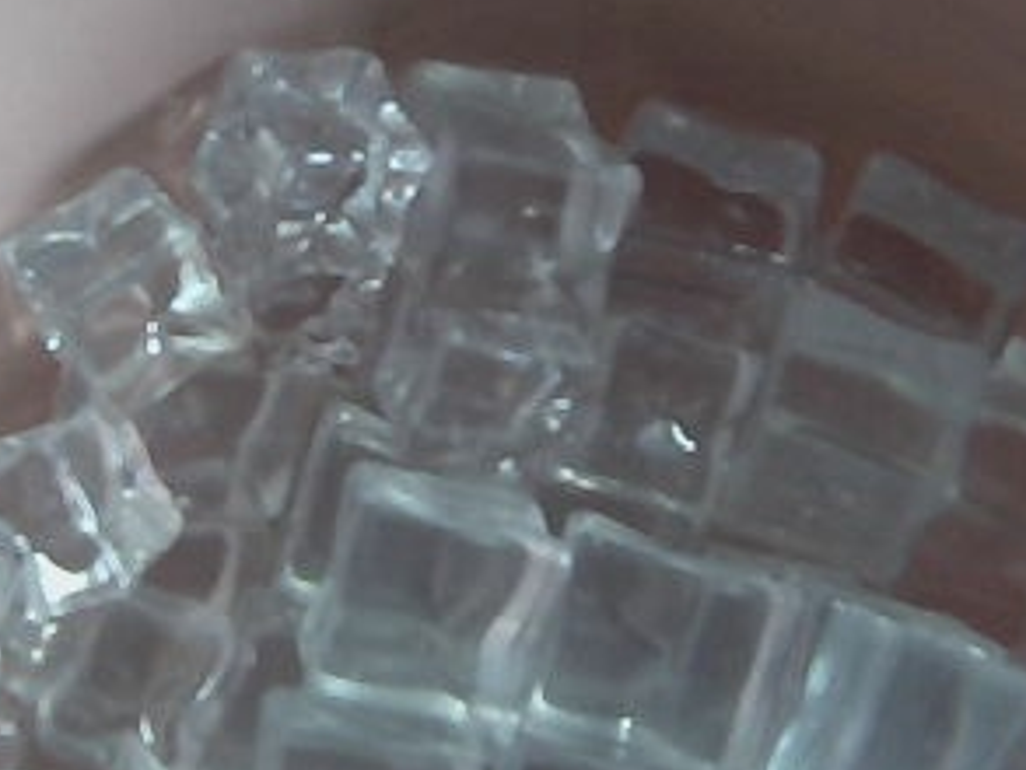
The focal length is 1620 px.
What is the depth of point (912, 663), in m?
0.154
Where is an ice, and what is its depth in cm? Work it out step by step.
Location: (117, 281)
Endpoints: (69, 201), (178, 380)
Apparent span = sqrt((178 - 69)^2 + (380 - 201)^2) = 210 px
Real span: about 2.3 cm
Distance = focal length * real span / apparent span = 1620 * 2.3 / 210 = 17.7 cm
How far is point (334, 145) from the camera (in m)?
0.176
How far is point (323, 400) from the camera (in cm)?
18.0
